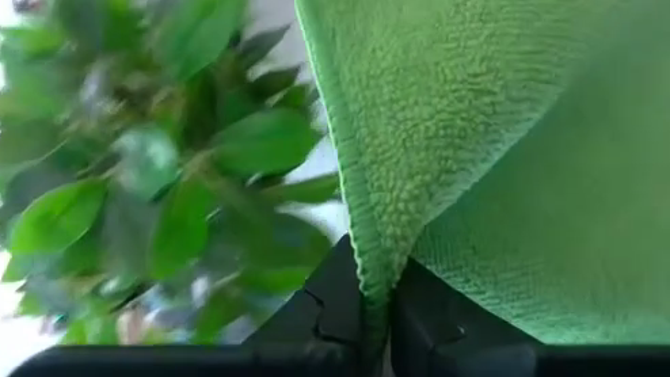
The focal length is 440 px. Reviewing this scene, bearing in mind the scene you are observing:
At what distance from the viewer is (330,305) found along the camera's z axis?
0.068m

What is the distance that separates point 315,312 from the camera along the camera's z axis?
0.217 feet

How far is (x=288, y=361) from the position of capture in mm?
34

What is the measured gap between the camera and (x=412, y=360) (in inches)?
2.70

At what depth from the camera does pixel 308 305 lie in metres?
0.068

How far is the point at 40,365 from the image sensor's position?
0.034 meters

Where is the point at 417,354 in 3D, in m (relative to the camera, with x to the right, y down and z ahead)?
(0.012, 0.025, 0.066)

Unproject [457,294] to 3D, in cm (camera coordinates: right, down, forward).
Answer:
(2.0, 1.8, 7.3)

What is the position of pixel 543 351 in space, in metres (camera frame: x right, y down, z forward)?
(0.017, 0.013, 0.036)

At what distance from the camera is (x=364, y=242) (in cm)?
8.4

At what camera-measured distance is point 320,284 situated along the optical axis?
7.7 cm

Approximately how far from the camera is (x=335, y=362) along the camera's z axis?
0.034m

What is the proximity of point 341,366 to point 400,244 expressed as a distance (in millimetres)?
53
